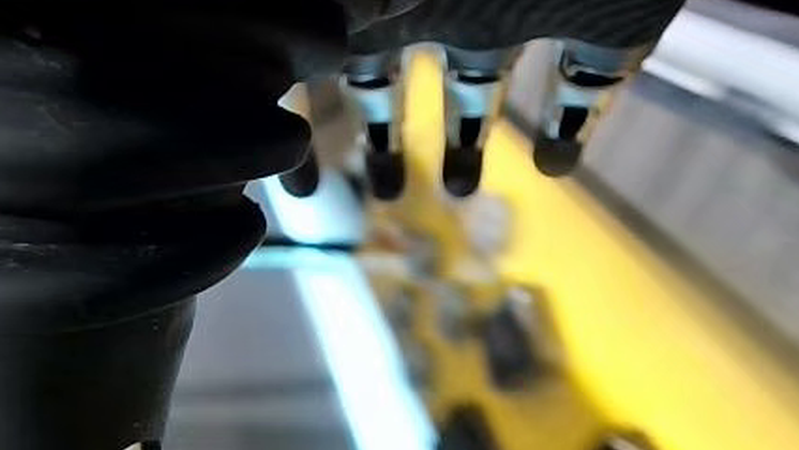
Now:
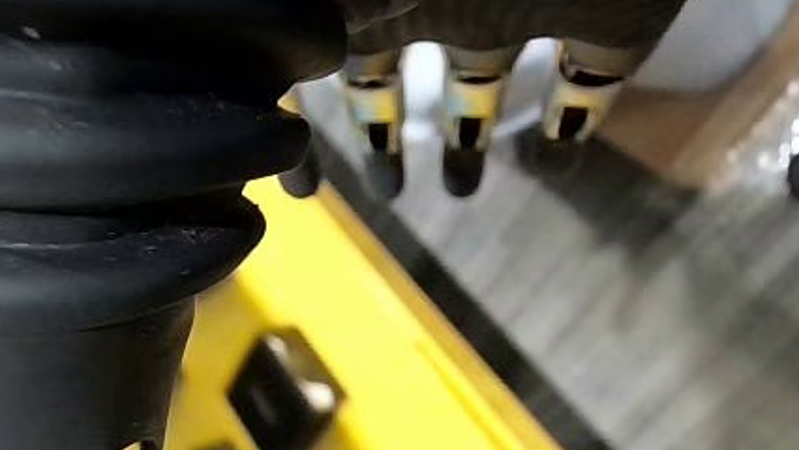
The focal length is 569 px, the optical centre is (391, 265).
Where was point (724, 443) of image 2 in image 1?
out of view
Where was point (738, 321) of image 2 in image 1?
out of view
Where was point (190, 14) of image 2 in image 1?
on the gripper
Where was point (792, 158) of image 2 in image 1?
out of view
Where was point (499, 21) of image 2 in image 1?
on the gripper
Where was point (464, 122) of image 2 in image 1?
on the gripper
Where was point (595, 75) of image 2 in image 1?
on the gripper
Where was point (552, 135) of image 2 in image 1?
on the gripper
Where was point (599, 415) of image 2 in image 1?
out of view
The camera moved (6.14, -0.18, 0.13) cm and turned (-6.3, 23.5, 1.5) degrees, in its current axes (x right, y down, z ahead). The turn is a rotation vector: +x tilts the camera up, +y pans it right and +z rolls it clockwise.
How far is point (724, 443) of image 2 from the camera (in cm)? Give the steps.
Match in image 1: out of view, so can't triangulate
Depth ≈ 54.5 cm
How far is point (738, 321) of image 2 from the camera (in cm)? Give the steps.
Match in image 1: out of view, so can't triangulate
Depth ≈ 53.3 cm
